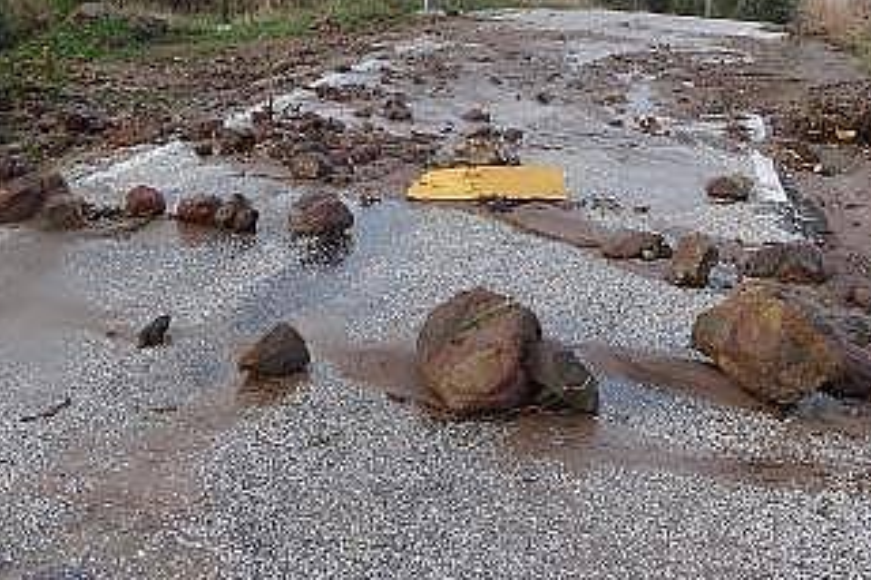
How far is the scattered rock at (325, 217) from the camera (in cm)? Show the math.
Opposite edges: (288, 216), (354, 216)
Physical size ≈ 27.2 cm
Apparent size = 354 − 288 = 66 px
Focal length ≈ 1290 px
Depth = focal length × physical size / apparent size = 1290 × 27.2 / 66 = 531.6 cm
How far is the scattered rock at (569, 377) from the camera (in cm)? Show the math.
Opposite edges: (557, 341), (557, 411)
Physical size ≈ 18.8 cm
Apparent size = 411 − 341 = 70 px
Depth = focal length × physical size / apparent size = 1290 × 18.8 / 70 = 346.5 cm
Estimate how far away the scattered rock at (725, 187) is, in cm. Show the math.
Opposite edges: (704, 188), (752, 188)
Physical size ≈ 23.0 cm
Apparent size = 752 − 704 = 48 px
Depth = focal length × physical size / apparent size = 1290 × 23.0 / 48 = 618.1 cm
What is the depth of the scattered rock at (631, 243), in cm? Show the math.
Opposite edges: (600, 247), (670, 247)
Physical size ≈ 27.5 cm
Apparent size = 670 − 600 = 70 px
Depth = focal length × physical size / apparent size = 1290 × 27.5 / 70 = 506.8 cm
